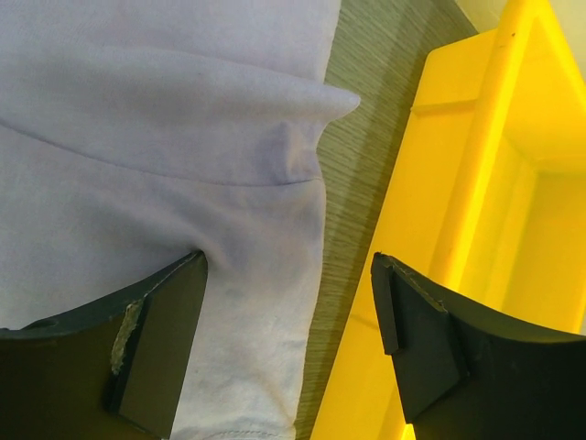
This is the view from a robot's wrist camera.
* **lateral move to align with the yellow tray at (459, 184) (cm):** 8.1 to the right
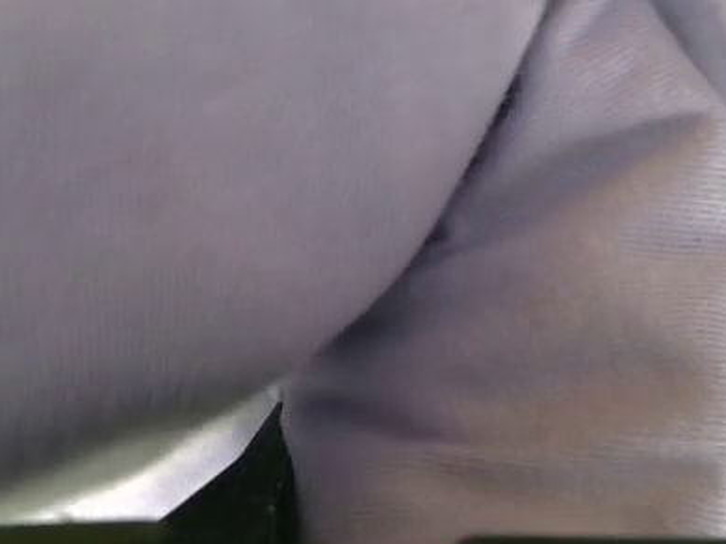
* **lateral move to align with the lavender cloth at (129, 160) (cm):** 2.9 to the left
